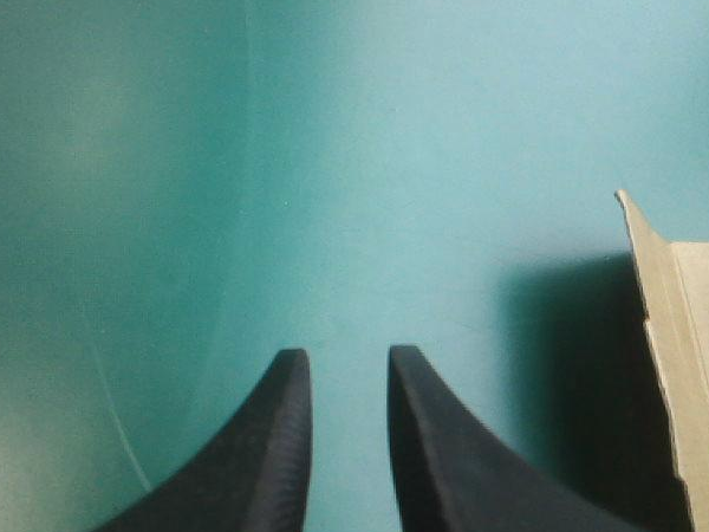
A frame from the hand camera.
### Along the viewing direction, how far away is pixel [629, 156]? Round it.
Approx. 30 centimetres

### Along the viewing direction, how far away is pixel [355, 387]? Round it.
Approx. 24 centimetres

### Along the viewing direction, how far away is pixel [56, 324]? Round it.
Approx. 23 centimetres

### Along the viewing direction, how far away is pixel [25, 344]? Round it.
Approx. 23 centimetres

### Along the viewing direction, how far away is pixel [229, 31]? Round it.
Approx. 28 centimetres

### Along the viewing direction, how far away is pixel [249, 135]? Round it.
Approx. 27 centimetres

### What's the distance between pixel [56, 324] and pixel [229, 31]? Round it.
Approx. 16 centimetres

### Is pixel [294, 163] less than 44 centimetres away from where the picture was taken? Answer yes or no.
Yes

